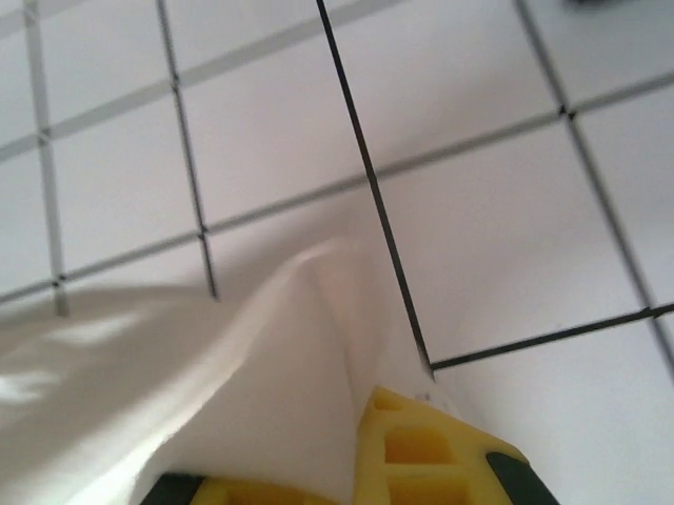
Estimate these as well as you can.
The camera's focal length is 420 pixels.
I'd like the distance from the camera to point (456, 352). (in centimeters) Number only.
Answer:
19.5
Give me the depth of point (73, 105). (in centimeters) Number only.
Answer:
27.2
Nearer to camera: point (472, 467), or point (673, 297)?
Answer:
point (472, 467)
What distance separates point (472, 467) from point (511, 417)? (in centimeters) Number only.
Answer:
14.7
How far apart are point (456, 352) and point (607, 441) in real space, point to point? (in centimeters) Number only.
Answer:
7.1
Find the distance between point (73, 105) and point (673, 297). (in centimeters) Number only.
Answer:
35.4
